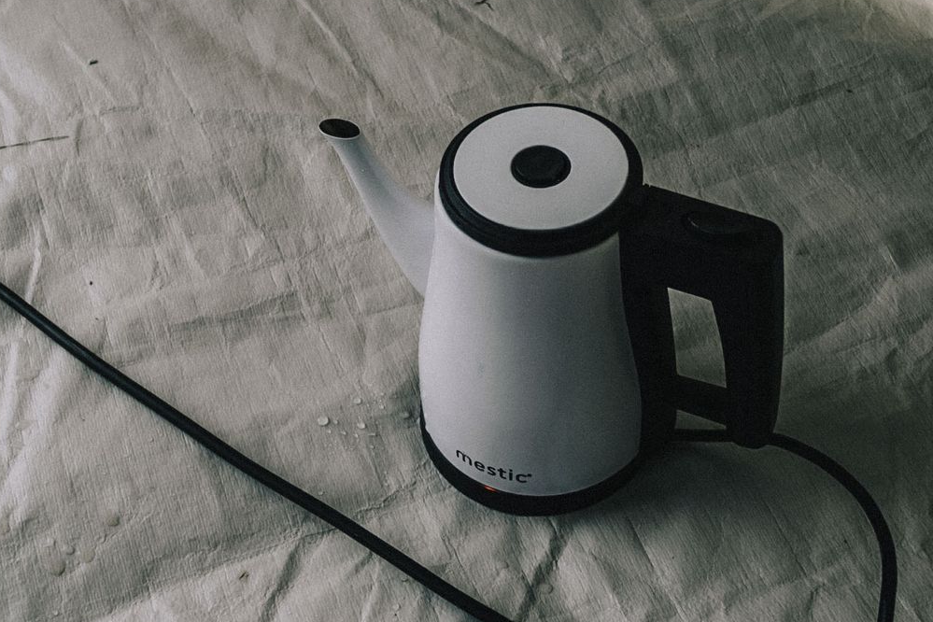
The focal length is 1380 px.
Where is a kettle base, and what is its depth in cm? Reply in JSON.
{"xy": [526, 499], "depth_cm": 72.6}
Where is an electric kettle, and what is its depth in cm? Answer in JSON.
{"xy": [569, 304], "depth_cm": 61.8}
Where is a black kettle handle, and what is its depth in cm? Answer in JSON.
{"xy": [733, 295], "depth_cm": 60.7}
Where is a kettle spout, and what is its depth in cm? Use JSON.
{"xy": [386, 202], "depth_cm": 69.1}
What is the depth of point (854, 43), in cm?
98.3
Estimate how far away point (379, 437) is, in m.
0.79
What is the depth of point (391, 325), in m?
0.84
